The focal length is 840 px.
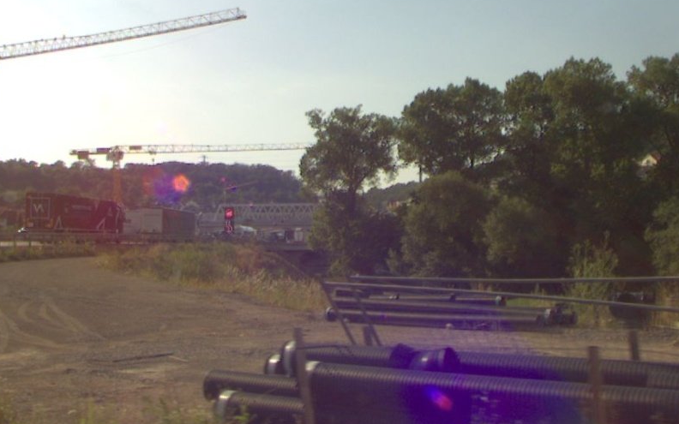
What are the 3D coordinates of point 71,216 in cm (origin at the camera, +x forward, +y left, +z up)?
(7107, 2318, -36)

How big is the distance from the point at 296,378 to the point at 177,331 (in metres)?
13.7

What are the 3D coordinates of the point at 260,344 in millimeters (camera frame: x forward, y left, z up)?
(16956, 1643, -2595)

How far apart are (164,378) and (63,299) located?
14.1 meters

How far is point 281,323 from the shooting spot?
23.0 meters

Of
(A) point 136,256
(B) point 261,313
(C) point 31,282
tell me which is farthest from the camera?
(A) point 136,256

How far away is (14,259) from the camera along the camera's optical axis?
152 ft

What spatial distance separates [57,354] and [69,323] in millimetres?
5405

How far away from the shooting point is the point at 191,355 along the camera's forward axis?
1527 cm

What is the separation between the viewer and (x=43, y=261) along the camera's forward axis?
45320 mm

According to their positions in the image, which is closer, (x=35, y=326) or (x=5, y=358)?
(x=5, y=358)

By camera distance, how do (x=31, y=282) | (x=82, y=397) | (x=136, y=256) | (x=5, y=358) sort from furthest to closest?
(x=136, y=256)
(x=31, y=282)
(x=5, y=358)
(x=82, y=397)

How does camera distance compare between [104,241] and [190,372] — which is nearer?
[190,372]

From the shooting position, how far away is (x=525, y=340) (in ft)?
57.1

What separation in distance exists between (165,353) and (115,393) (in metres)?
4.25

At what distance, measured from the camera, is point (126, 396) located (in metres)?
11.2

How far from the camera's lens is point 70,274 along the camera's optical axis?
117ft

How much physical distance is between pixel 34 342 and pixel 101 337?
5.35 feet

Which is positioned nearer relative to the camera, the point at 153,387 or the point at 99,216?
the point at 153,387

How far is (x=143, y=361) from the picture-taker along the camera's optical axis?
47.7 ft

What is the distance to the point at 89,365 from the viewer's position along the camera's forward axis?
1417cm

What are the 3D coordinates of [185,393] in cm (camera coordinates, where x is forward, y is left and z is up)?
(1124, 211, -237)

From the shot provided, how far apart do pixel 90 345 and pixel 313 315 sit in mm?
8583
